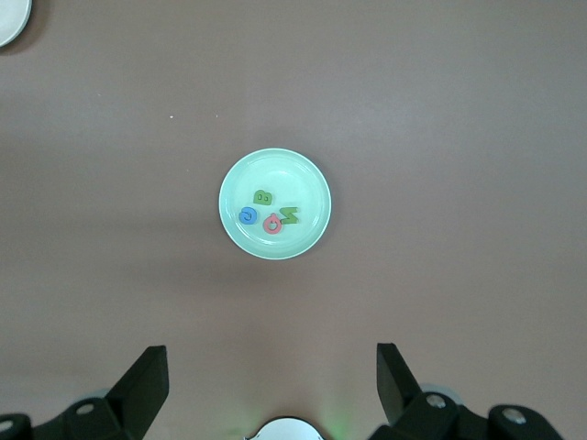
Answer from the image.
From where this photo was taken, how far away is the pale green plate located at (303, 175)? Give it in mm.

Roughly 637 millimetres.

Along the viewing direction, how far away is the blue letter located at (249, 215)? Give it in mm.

Roughly 648 millimetres.

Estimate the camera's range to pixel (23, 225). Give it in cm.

Roughly 67.1 centimetres.

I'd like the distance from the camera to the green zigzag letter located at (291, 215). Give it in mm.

Roughly 650 millimetres.

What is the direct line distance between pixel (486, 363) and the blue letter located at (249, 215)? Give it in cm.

Roughly 54.6 centimetres.

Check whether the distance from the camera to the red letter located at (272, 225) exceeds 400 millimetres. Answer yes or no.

Yes.

